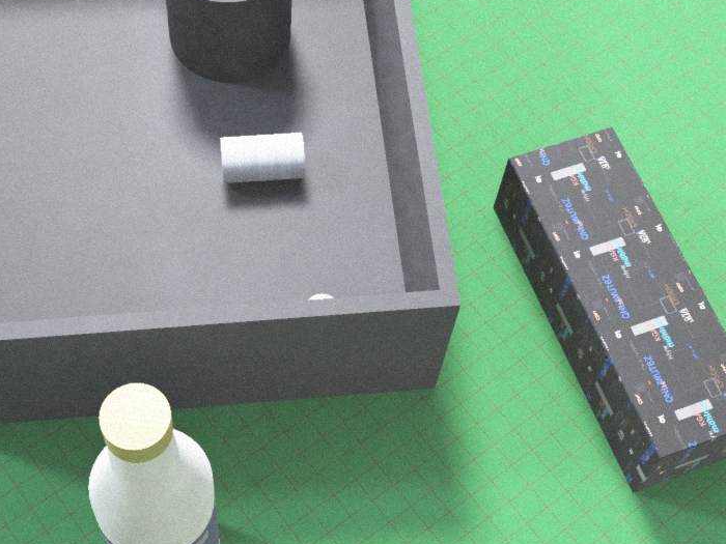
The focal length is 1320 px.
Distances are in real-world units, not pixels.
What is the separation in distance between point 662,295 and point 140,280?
0.324 metres

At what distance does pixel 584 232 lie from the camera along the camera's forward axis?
809mm

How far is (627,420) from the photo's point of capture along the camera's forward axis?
77.4 cm

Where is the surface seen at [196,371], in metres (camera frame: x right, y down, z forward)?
(-0.095, 0.057, 0.757)

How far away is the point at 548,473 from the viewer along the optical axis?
2.639ft

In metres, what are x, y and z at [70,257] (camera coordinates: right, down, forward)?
(-0.188, -0.009, 0.845)

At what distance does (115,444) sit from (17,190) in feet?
1.173

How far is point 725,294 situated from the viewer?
869 mm

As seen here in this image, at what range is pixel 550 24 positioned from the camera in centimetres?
96.0

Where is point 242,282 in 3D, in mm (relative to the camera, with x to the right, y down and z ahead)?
(-77, 7, 845)

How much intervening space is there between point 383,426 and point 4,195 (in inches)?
11.45

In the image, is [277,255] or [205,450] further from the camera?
[277,255]

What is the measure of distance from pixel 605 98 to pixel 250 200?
263 millimetres

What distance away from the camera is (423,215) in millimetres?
757

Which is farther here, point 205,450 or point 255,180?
point 255,180

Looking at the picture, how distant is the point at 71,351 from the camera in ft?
2.340

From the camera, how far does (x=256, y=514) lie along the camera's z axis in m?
0.780

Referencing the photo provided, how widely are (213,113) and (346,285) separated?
0.158 metres

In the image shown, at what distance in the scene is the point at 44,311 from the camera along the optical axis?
0.827 m

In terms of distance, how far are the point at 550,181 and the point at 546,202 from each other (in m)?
0.015
